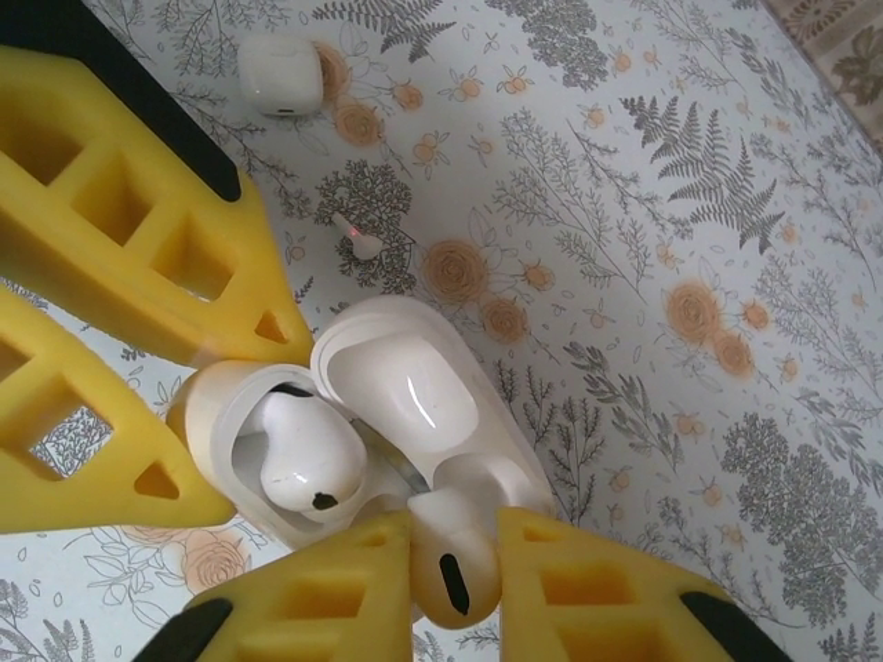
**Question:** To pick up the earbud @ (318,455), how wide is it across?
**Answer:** 1.9 centimetres.

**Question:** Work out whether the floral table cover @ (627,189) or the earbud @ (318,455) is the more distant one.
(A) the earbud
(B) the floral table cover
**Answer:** (B)

